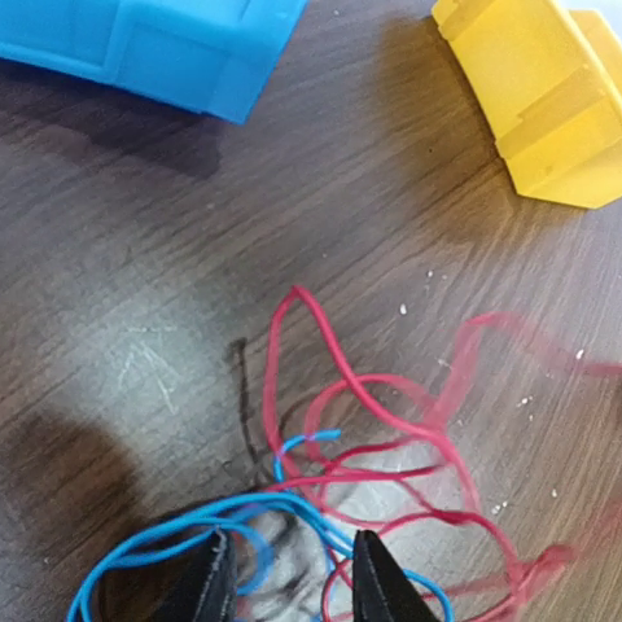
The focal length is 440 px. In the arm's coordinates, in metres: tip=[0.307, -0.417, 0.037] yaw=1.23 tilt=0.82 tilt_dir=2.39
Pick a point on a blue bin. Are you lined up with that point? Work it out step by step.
Blue bin: at (193, 55)
Spot straight below the gripper: (260, 533)
Gap right in the image ≈ -0.038 m
Gap up in the image ≈ 0.115 m
Image right, in the arm's axes = (cos(yaw), sin(yaw)) = (cos(1.23), sin(1.23)) = (0.334, 0.942)
Image up, in the arm's axes = (-sin(yaw), cos(yaw)) = (-0.942, 0.334)
Move = gap right × image right + gap up × image up = -0.038 × (0.334, 0.942) + 0.115 × (-0.942, 0.334) = (-0.121, 0.003) m
Goal = tip + move = (0.307, -0.417) + (-0.121, 0.003) = (0.186, -0.414) m
Length of the move = √((-0.121)² + 0.003²) = 0.121 m
Lined up (within 0.02 m)? 0.121 ≥ 0.02, so no
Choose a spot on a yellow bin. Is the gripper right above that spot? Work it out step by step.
Yellow bin: at (582, 135)
Spot straight below the gripper: (260, 533)
Gap right in the image ≈ 0.128 m
Gap up in the image ≈ 0.153 m
Image right, in the arm's axes = (cos(yaw), sin(yaw)) = (cos(1.23), sin(1.23)) = (0.334, 0.942)
Image up, in the arm's axes = (-sin(yaw), cos(yaw)) = (-0.942, 0.334)
Move = gap right × image right + gap up × image up = 0.128 × (0.334, 0.942) + 0.153 × (-0.942, 0.334) = (-0.101, 0.172) m
Goal = tip + move = (0.307, -0.417) + (-0.101, 0.172) = (0.206, -0.245) m
Length of the move = √((-0.101)² + 0.172²) = 0.199 m
Lined up (within 0.02 m)? 0.199 ≥ 0.02, so no
